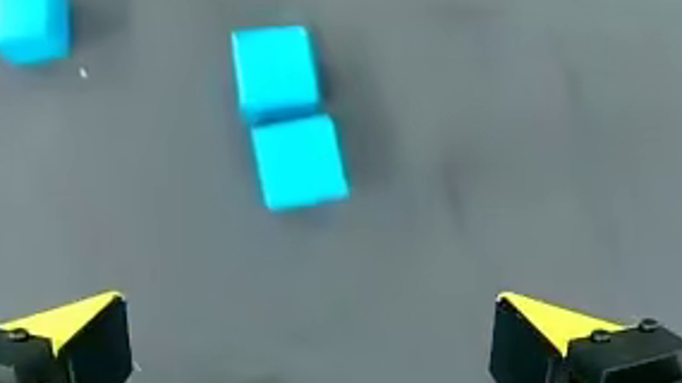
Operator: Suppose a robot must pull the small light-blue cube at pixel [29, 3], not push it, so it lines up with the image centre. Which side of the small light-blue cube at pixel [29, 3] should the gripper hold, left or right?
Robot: right
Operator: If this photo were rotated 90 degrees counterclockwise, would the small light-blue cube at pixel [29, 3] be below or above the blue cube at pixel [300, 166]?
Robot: below
